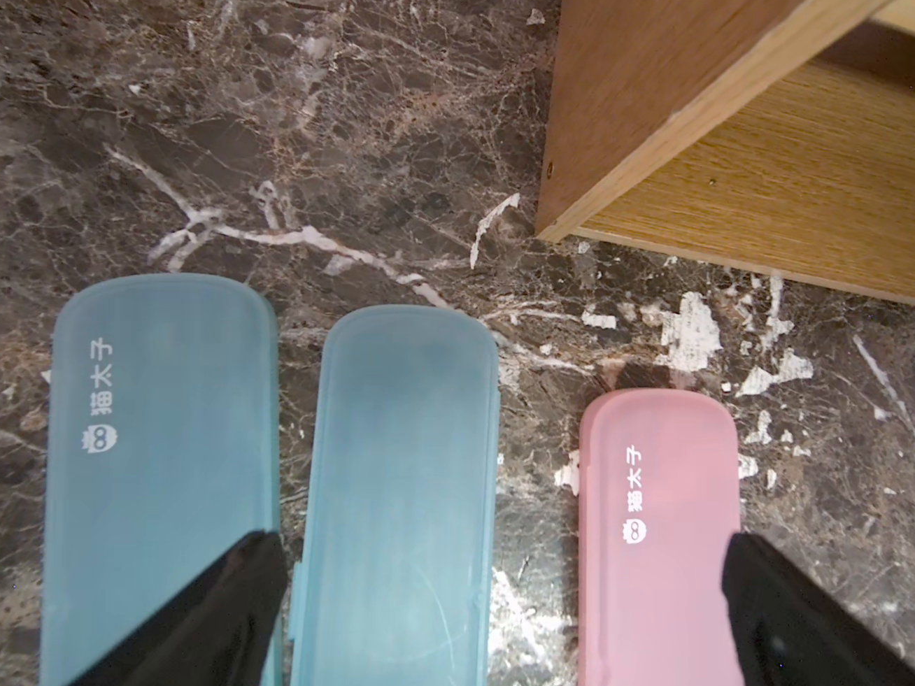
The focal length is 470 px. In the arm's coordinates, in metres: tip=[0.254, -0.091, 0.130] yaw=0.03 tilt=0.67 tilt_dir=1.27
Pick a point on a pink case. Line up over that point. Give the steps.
Pink case: pixel (654, 629)
Spot straight below the gripper: (439, 462)
Error right in the picture ≈ 0.093 m
Error up in the picture ≈ -0.069 m
Picture right, in the arm's axes = (cos(yaw), sin(yaw)) = (cos(0.03), sin(0.03)) = (1.000, 0.030)
Picture up, in the arm's axes = (-sin(yaw), cos(yaw)) = (-0.030, 1.000)
Move = error right × picture right + error up × picture up = 0.093 × (1.000, 0.030) + (-0.069) × (-0.030, 1.000) = (0.095, -0.066) m
Target = tip + move = (0.254, -0.091) + (0.095, -0.066) = (0.349, -0.157) m
Length of the move = √(0.095² + (-0.066)²) = 0.116 m
Already lined up (within 0.02 m)? 0.116 ≥ 0.02, so no
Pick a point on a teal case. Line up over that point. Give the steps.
Teal case: pixel (388, 617)
Spot straight below the gripper: (439, 462)
Error right in the picture ≈ -0.019 m
Error up in the picture ≈ -0.054 m
Picture right, in the arm's axes = (cos(yaw), sin(yaw)) = (cos(0.03), sin(0.03)) = (1.000, 0.030)
Picture up, in the arm's axes = (-sin(yaw), cos(yaw)) = (-0.030, 1.000)
Move = error right × picture right + error up × picture up = -0.019 × (1.000, 0.030) + (-0.054) × (-0.030, 1.000) = (-0.017, -0.055) m
Target = tip + move = (0.254, -0.091) + (-0.017, -0.055) = (0.237, -0.146) m
Length of the move = √((-0.017)² + (-0.055)²) = 0.058 m
Already lined up (within 0.02 m)? 0.058 ≥ 0.02, so no
